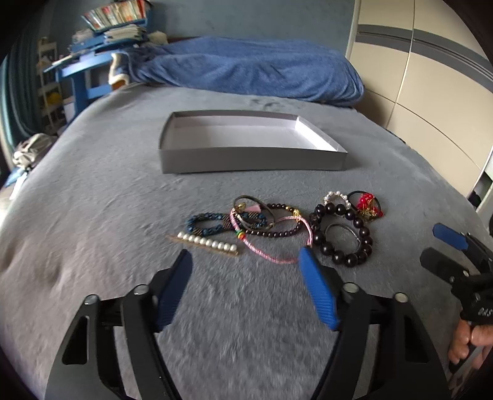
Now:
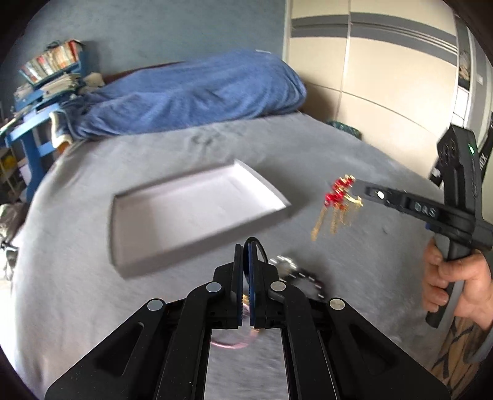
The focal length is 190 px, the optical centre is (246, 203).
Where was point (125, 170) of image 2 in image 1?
[183, 106]
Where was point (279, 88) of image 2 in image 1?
[339, 80]
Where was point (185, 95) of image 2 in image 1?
[251, 65]
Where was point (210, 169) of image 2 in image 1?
[272, 116]
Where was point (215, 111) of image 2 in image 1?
[276, 86]
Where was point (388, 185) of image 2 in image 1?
[429, 184]
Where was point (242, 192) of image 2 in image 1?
[300, 141]
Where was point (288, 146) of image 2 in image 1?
[343, 127]
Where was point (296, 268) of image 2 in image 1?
[349, 206]
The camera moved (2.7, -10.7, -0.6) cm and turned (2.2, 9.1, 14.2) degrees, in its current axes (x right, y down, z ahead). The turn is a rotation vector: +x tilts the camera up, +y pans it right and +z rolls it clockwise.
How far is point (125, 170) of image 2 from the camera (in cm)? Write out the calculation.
Same point in image 1: (183, 106)
Lens distortion: too large to triangulate
Depth: about 45.2 cm
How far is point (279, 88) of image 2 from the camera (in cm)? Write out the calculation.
Same point in image 1: (339, 80)
Lens distortion: too large to triangulate
Depth: about 83.9 cm
